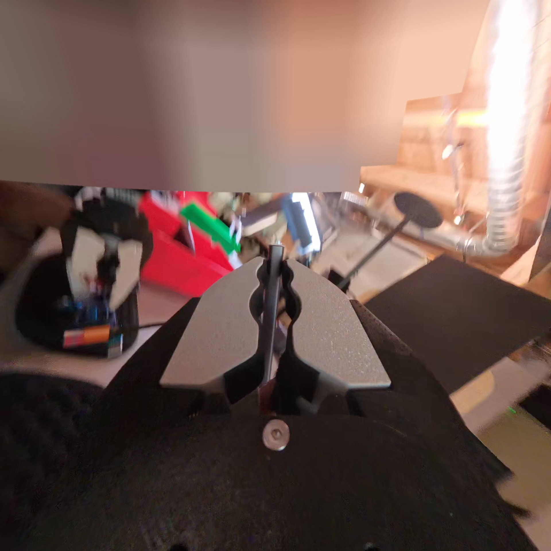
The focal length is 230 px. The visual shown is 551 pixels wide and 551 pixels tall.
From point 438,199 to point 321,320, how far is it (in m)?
4.141

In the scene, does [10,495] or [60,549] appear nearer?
[60,549]

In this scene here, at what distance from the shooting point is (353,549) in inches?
1.44

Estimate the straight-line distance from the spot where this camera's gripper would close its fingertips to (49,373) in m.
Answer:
0.235

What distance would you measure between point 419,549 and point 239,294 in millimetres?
80

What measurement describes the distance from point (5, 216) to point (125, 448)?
47.3 centimetres

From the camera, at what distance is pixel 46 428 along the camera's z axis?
0.176 m

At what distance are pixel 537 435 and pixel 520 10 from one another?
6.544 metres

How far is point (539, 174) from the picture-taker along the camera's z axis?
94.65 inches

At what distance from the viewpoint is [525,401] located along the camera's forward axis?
4.815 m

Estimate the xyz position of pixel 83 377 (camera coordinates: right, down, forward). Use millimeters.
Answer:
(-200, 106, 241)

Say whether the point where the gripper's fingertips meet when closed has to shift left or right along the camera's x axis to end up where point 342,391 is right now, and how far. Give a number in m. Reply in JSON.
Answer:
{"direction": "right", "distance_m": 0.019}

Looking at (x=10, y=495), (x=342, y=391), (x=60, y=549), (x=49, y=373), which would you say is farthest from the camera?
(x=49, y=373)

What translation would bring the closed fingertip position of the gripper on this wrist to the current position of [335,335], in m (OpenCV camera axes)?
(0.021, 0.029, -0.066)

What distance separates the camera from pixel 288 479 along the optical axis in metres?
0.044

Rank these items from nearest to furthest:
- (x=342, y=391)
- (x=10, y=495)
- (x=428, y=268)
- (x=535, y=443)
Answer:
1. (x=342, y=391)
2. (x=10, y=495)
3. (x=428, y=268)
4. (x=535, y=443)

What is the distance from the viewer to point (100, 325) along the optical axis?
24.6 cm

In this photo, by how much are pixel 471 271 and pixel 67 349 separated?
33.40 inches

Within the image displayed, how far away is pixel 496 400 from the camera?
4.945 meters

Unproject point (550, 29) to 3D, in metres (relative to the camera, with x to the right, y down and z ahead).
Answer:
(1.453, -1.298, 1.221)

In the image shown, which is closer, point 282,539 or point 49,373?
point 282,539

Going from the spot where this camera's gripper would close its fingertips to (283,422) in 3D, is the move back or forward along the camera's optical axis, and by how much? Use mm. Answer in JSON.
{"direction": "back", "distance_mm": 92}

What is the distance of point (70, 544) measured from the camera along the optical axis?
3.7cm

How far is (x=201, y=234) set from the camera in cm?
69.8

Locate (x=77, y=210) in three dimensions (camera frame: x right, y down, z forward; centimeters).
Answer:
(-23.0, -7.5, 26.9)

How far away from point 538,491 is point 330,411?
6.646m

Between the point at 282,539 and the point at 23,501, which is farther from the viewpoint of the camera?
the point at 23,501
